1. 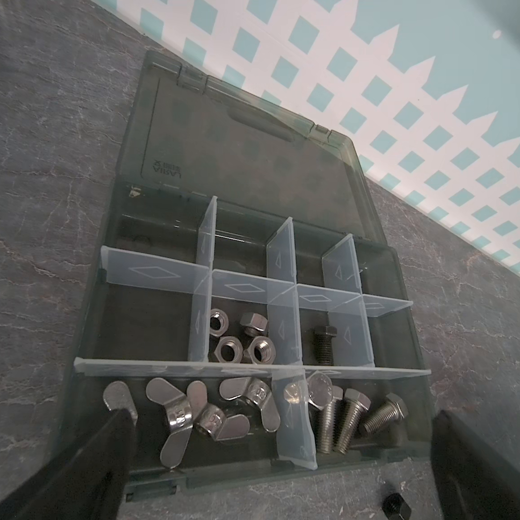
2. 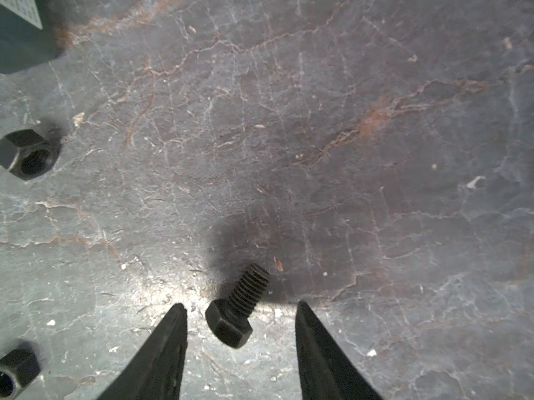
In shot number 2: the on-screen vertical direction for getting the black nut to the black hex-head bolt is down
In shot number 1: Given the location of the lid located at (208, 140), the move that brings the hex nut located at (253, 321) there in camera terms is 5.9cm to the left, 17.7cm up and 8.8cm forward.
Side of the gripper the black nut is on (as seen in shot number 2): left
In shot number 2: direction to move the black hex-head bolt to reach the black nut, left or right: left
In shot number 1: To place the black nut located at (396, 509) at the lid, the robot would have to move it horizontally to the left in the image.
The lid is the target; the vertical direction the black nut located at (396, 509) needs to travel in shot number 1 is up.
